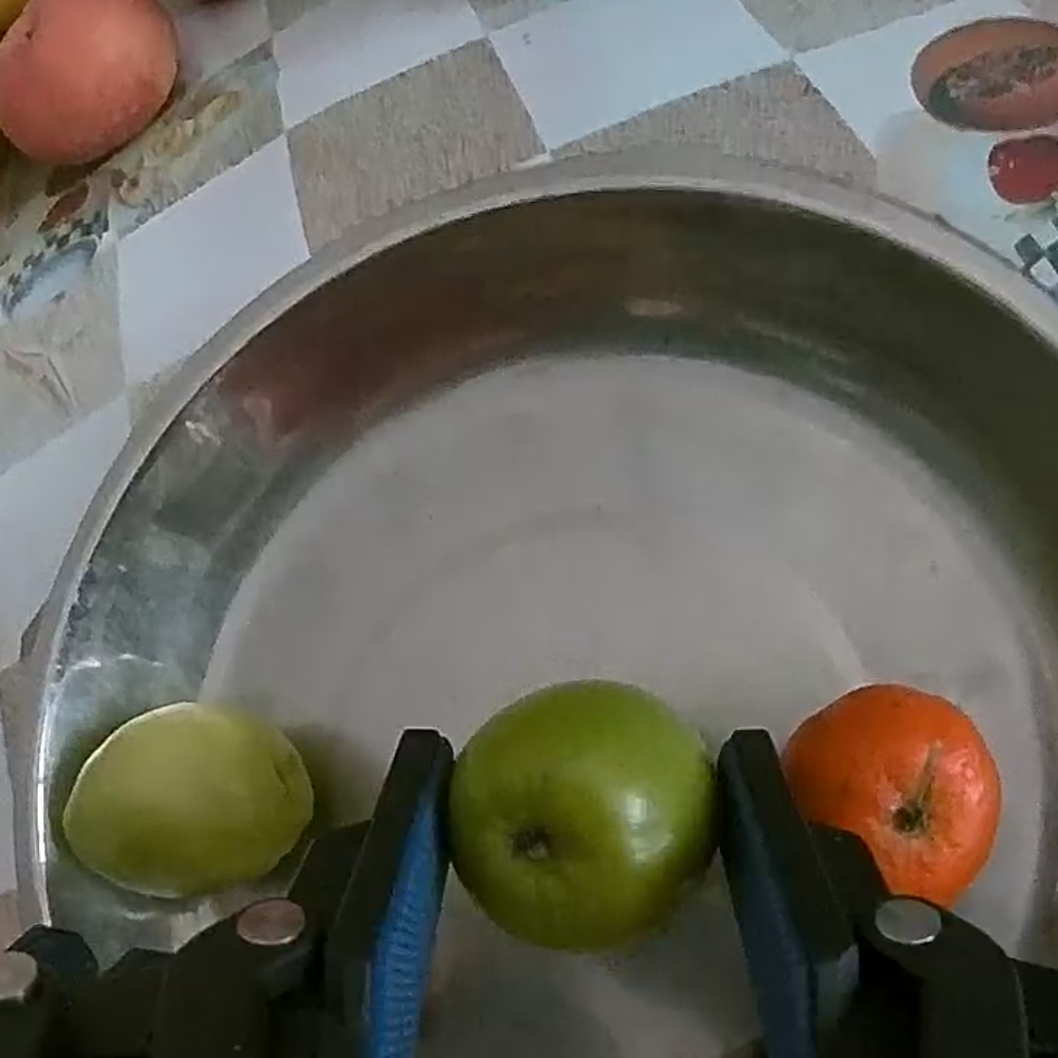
Query: Would taping a card over the left half of the image leave the orange located at x=890, y=764 mostly uncovered?
Result: yes
Query: To swap the green fruit located at x=584, y=797 and the orange located at x=890, y=764, which way should someone at the camera slide the orange located at x=890, y=764, right or left?
Result: left
